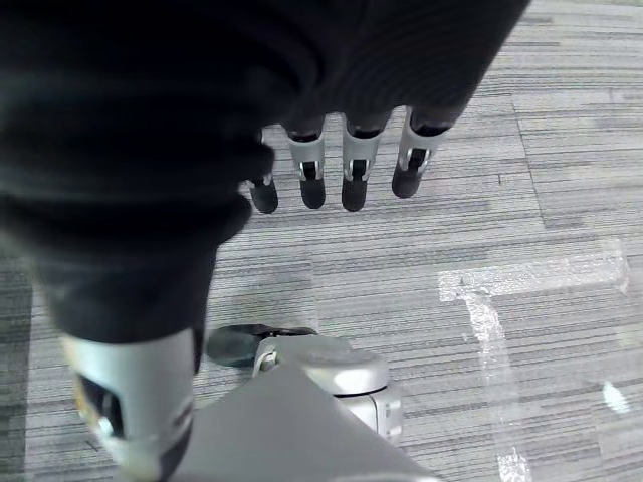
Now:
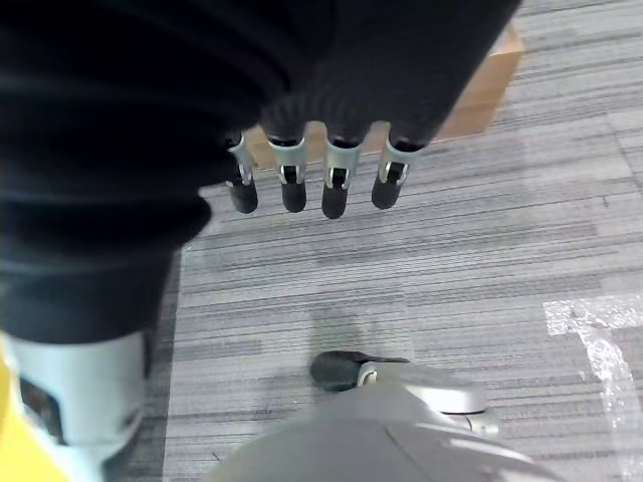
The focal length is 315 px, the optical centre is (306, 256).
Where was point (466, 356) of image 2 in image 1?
[367, 324]
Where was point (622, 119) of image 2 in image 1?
[522, 101]
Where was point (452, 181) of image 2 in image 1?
hidden
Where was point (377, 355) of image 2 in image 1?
[279, 327]
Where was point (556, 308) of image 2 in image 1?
[448, 277]
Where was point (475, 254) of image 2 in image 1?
[383, 224]
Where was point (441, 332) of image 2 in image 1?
[345, 301]
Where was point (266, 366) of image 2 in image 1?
hidden
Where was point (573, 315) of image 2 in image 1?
[461, 284]
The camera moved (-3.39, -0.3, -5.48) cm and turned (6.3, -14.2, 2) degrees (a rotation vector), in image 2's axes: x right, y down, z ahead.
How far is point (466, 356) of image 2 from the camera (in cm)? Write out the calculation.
Same point in image 1: (367, 324)
Lens distortion: small
Corrected for the turn = (367, 324) rotated by (-6.3, 14.2, -2) degrees = (461, 365)
Shift in y = 365 − 356 = 9 px, too small to triangulate
Depth by eye ≈ 55.8 cm
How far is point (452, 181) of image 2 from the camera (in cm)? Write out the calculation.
Same point in image 1: hidden, so can't triangulate
Depth by eye ≈ 64.6 cm
